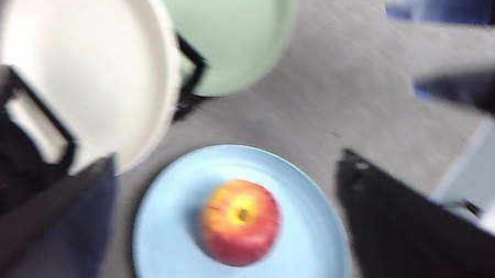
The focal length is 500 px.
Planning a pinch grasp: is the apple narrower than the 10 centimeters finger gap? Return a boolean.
true
